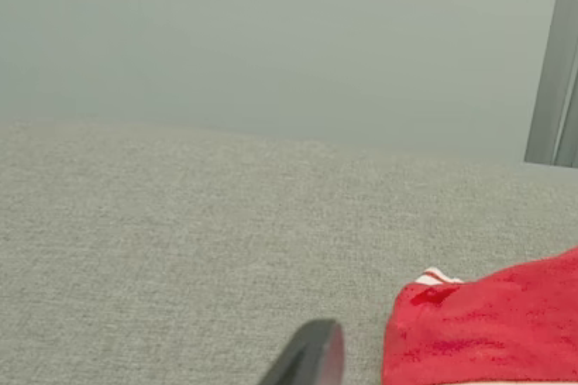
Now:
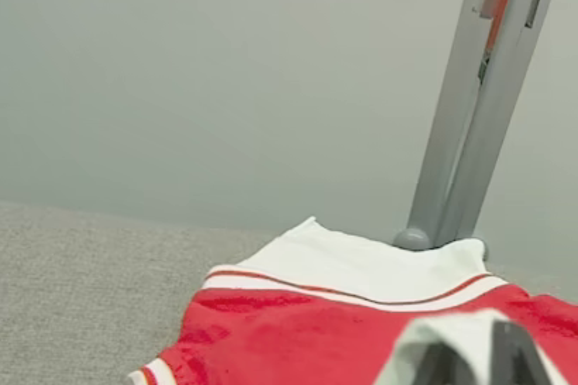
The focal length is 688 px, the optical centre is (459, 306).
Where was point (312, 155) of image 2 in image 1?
[433, 100]
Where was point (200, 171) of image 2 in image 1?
[336, 120]
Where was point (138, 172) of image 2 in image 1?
[284, 124]
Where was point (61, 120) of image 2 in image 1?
[220, 81]
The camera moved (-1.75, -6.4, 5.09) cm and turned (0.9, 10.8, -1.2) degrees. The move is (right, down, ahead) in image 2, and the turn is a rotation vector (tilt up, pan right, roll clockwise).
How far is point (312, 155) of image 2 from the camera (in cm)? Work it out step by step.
In image 1: (433, 100)
Lens distortion: small
With the camera's turn undone = (433, 100) rotated by (-0.9, -10.8, 1.2) degrees = (305, 105)
Shift in y = 105 − 155 = -50 px
Pixels from centre = 105 − 306 = -201 px
Depth = (focal length × move down − pixels from centre × move ahead) / shift = (688 × (-6.4) − (-201) × 5.09) / (-50) = (-4403.2 − (-1023.09)) / (-50) = -3380.11 / (-50) = 67.6 cm
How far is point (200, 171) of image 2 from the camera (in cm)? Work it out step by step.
In image 1: (336, 120)
Lens distortion: small
With the camera's turn undone = (336, 120) rotated by (-0.9, -10.8, 1.2) degrees = (201, 118)
Shift in y = 118 − 171 = -53 px
Pixels from centre = 118 − 306 = -188 px
Depth = (focal length × move down − pixels from centre × move ahead) / shift = (688 × (-6.4) − (-188) × 5.09) / (-53) = (-4403.2 − (-956.92)) / (-53) = -3446.28 / (-53) = 65.0 cm
